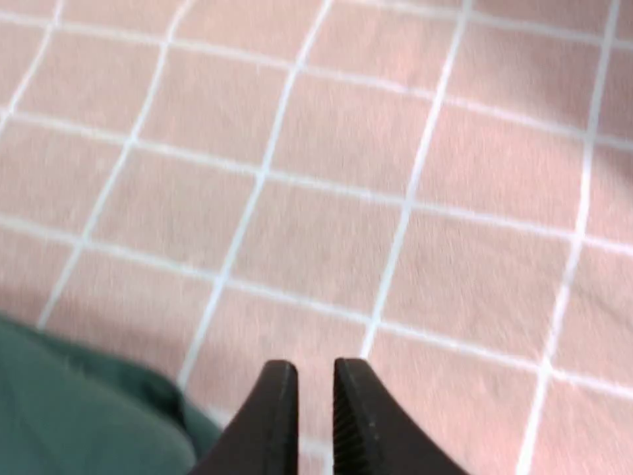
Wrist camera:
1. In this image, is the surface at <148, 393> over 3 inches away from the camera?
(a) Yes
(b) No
(a) Yes
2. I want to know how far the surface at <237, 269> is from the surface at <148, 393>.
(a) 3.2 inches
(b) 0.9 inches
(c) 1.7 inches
(c) 1.7 inches
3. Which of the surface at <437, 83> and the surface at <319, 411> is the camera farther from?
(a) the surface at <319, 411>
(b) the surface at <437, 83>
(b) the surface at <437, 83>
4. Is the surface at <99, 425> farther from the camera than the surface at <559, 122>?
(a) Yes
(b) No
(b) No
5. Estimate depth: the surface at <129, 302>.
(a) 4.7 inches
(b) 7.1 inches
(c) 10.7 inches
(b) 7.1 inches
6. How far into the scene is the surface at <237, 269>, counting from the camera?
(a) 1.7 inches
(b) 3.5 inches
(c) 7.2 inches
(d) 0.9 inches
(c) 7.2 inches
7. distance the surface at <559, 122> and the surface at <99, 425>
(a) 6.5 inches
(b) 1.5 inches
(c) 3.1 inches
(a) 6.5 inches
